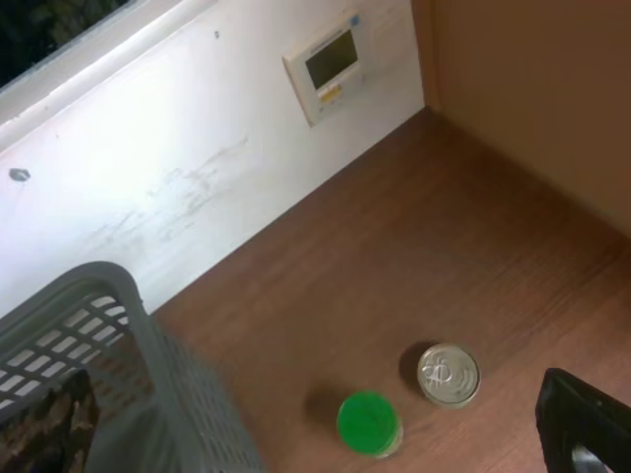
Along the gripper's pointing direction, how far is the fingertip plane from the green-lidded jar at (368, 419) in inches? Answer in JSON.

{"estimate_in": 10.9}

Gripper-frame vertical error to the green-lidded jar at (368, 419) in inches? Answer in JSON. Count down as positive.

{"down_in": 12.5}

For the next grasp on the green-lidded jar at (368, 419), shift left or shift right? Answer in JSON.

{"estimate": "right"}

